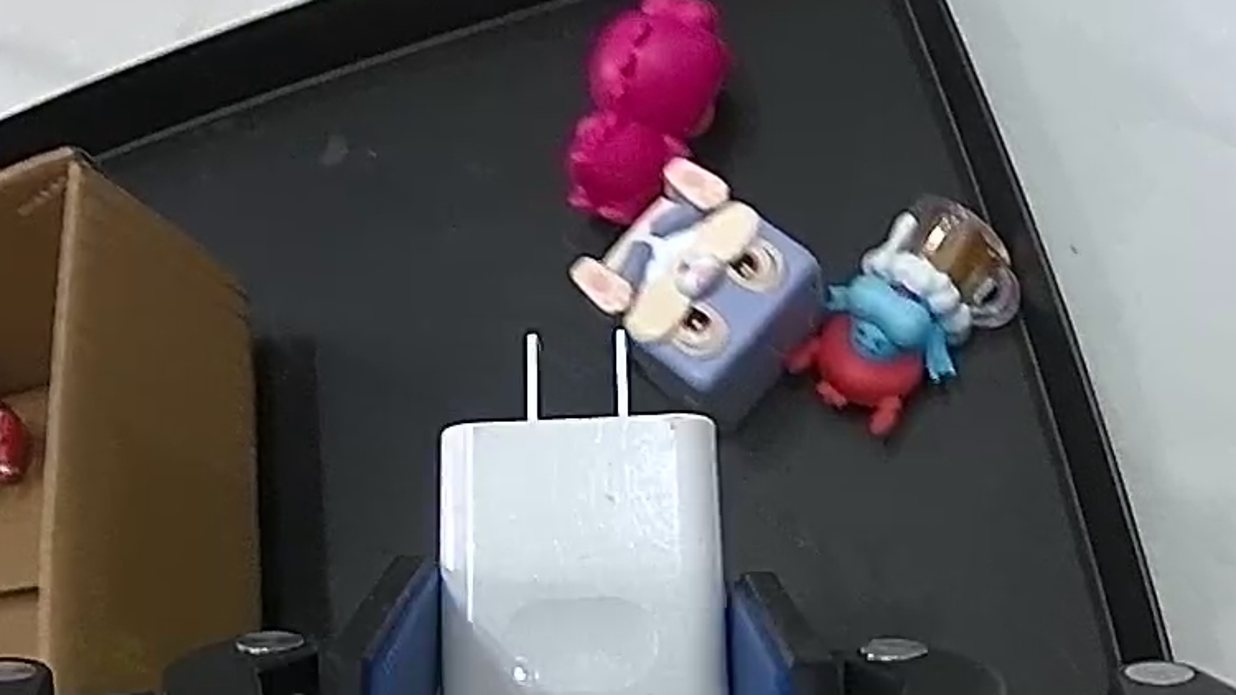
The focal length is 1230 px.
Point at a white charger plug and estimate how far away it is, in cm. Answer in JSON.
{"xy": [584, 567], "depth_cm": 12.8}
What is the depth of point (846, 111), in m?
0.33
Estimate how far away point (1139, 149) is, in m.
0.30
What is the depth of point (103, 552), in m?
0.23
